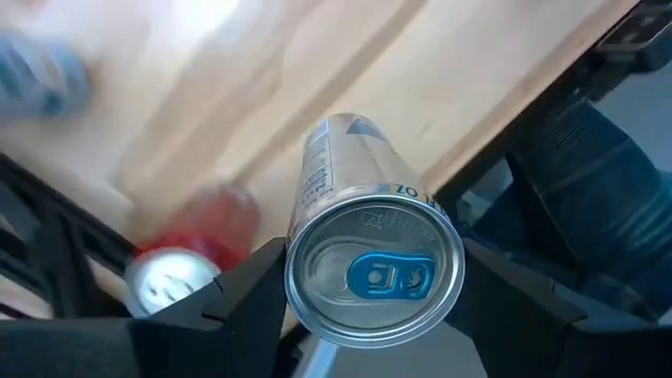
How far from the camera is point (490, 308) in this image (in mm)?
78

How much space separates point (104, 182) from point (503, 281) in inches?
12.22

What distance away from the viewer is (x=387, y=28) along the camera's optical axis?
0.886 ft

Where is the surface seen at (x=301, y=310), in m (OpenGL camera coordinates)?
(-0.011, -0.034, -0.098)

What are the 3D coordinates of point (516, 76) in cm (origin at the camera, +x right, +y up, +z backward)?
(15.6, 10.2, -29.7)

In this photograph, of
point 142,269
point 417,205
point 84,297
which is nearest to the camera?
point 417,205

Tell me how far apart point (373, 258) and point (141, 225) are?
0.27m

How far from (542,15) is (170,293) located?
34.8 cm

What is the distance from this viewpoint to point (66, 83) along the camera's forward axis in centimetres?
23.6

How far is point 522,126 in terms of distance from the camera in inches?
12.21

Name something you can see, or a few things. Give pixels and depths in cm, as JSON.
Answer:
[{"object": "silver can", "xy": [374, 274], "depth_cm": 9.7}]

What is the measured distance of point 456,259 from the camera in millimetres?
94

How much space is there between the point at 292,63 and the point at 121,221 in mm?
199

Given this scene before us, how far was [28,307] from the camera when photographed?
11.80 inches

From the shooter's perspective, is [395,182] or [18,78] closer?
[395,182]

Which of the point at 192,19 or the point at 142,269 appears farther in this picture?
the point at 192,19

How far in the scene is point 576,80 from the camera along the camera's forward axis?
0.961 ft

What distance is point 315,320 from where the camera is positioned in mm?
99
